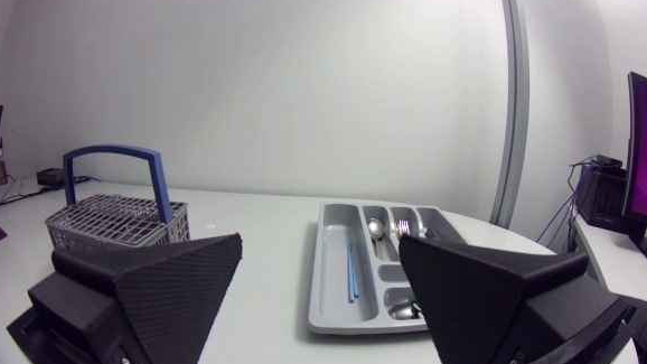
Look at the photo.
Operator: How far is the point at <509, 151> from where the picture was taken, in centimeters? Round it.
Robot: approximately 58 cm
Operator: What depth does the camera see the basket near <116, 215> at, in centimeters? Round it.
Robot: approximately 27 cm
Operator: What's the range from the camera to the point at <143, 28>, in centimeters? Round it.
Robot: approximately 64 cm
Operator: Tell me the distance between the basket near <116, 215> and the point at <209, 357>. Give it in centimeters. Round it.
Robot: approximately 23 cm
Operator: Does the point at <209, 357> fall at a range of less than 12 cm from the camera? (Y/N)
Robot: N
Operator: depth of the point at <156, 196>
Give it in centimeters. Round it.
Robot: approximately 26 cm
